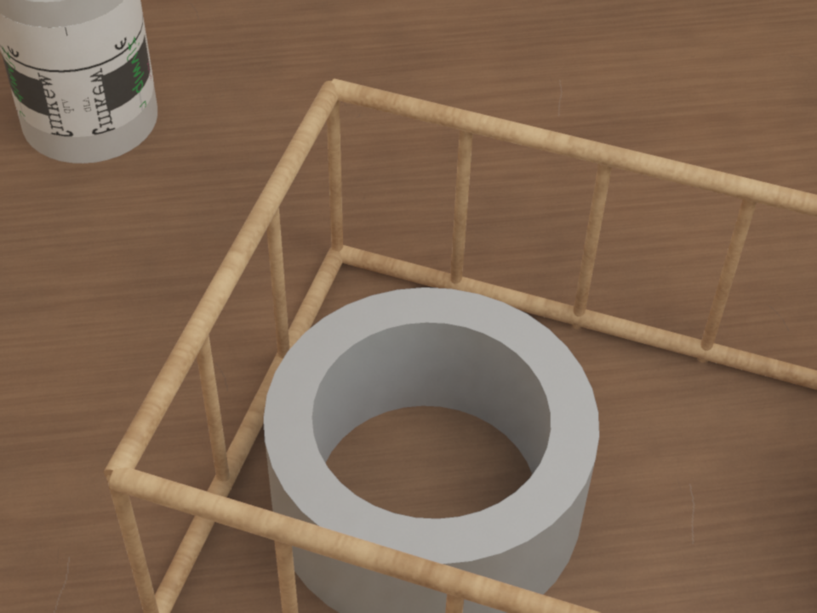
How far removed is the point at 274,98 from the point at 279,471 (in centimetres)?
22.9

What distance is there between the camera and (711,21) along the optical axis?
64.5 centimetres

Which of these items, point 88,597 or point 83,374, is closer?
point 88,597

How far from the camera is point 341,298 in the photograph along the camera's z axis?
21.02 inches

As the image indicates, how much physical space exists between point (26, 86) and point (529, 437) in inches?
9.68

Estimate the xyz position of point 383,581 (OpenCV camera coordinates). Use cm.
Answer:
(-0.8, 8.3, 42.0)

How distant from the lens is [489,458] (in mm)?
488

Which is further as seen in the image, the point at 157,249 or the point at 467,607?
the point at 157,249

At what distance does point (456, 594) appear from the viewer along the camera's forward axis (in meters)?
0.355

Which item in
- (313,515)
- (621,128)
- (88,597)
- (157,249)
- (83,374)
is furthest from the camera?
(621,128)

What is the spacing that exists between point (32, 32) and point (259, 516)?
9.79 inches

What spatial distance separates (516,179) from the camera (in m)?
0.577

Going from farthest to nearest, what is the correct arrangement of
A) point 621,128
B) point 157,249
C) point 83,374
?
point 621,128 → point 157,249 → point 83,374

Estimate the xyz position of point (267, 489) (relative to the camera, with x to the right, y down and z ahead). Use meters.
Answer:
(-0.049, 0.063, 0.479)

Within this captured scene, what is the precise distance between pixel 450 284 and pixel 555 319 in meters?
0.042

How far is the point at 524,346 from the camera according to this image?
1.508 feet

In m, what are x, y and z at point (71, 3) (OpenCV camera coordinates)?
(-0.126, -0.113, 0.517)

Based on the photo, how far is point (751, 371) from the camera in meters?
0.510

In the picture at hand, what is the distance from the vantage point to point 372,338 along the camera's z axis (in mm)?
463

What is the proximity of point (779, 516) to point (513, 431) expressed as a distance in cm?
9.5

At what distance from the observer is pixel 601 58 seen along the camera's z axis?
2.057 feet

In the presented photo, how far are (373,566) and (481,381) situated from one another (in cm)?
13.5
